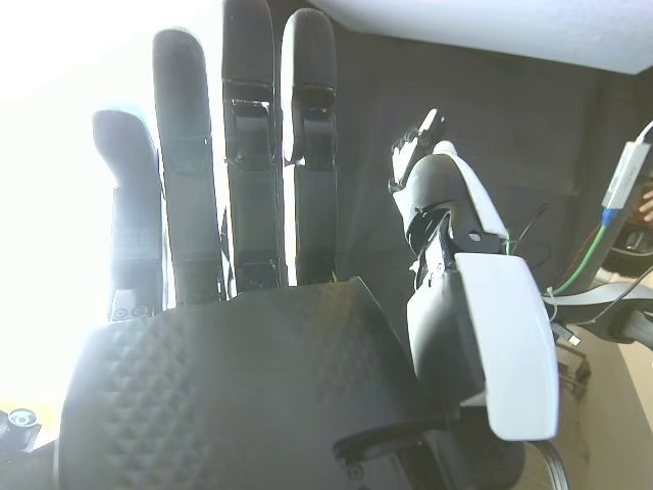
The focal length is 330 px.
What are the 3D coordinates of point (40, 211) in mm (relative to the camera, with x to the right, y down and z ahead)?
(-397, -58, 425)

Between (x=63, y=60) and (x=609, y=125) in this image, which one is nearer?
(x=63, y=60)

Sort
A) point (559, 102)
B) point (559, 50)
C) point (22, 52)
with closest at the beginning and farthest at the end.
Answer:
point (22, 52)
point (559, 50)
point (559, 102)

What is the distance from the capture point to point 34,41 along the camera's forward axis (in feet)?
1.193

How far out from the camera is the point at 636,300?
0.417 metres

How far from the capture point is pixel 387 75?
2.385 feet

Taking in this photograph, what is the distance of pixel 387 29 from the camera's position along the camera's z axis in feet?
1.875

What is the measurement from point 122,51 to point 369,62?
50.0cm

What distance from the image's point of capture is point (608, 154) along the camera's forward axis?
0.736m

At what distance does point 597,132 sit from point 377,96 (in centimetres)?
51.6

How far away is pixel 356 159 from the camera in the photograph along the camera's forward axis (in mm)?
791

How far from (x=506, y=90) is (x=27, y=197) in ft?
2.929

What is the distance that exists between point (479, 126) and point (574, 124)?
218 mm

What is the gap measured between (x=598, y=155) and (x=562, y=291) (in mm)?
488

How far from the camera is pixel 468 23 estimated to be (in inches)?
18.35

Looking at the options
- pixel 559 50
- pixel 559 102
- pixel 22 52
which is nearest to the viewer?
pixel 22 52

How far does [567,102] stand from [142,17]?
832mm

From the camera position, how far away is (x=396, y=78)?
2.384 ft

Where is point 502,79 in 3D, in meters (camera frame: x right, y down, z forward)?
(0.380, -0.386, 0.694)

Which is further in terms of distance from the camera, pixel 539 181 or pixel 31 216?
pixel 539 181

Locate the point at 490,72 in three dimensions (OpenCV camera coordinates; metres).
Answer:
(0.354, -0.400, 0.696)

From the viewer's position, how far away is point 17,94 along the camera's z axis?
1.214ft
